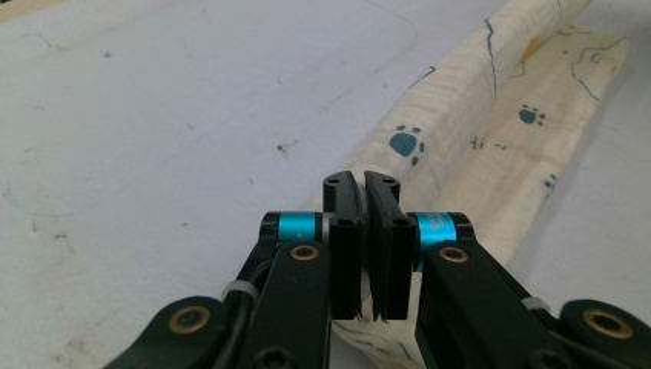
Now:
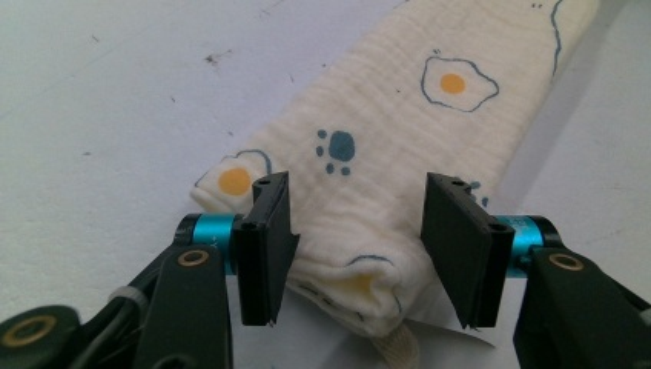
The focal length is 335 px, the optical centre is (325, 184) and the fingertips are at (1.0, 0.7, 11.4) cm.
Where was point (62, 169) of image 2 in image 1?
[166, 237]
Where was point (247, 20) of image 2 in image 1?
[310, 114]
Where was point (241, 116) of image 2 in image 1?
[305, 197]
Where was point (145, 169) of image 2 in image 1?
[230, 241]
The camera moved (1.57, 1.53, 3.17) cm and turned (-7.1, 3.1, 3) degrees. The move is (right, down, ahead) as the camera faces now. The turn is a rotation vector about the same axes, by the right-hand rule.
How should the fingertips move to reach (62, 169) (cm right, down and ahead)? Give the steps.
Same point in image 1: (166, 237)
Lens distortion: small
Corrected for the turn = (166, 237) rotated by (7.1, -3.1, -3) degrees = (148, 205)
Disparity in x = 148 − 62 = 86 px
Pixels from centre = 148 − 325 = -177 px
Depth = (focal length × move right − pixels from centre × move ahead) / disparity = (335 × 1.57 − (-177) × 3.17) / 86 = (525.95 − (-561.09)) / 86 = 1087.04 / 86 = 12.6 cm
Right of the camera = (x − centre x) × depth / focal length = (62 − 325) × 12.6 / 335 = -9.9 cm
Down from the camera = (y − centre y) × depth / focal length = (169 − 184) × 12.6 / 335 = -0.6 cm
From the fingertips = (right, down, depth) − fingertips = (-9.9, -0.6, 12.6) − (1.0, 0.7, 11.4) = (-10.9, -1.3, 1.2) cm
Between the fingers? no
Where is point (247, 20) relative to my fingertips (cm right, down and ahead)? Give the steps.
Same point in image 1: (310, 114)
Lens distortion: small
Corrected for the turn = (310, 114) rotated by (7.1, -3.1, -3) degrees = (286, 70)
Disparity in y = 70 − 20 = 50 px
Pixels from centre = 70 − 184 = -114 px
Depth = (focal length × move down − pixels from centre × move ahead) / disparity = (335 × 1.53 − (-114) × 3.17) / 50 = (512.55 − (-361.38)) / 50 = 873.93 / 50 = 17.5 cm
Right of the camera = (x − centre x) × depth / focal length = (247 − 325) × 17.5 / 335 = -4.1 cm
Down from the camera = (y − centre y) × depth / focal length = (20 − 184) × 17.5 / 335 = -8.6 cm
From the fingertips = (right, down, depth) − fingertips = (-4.1, -8.6, 17.5) − (1.0, 0.7, 11.4) = (-5.1, -9.3, 6.1) cm
Between the fingers? no
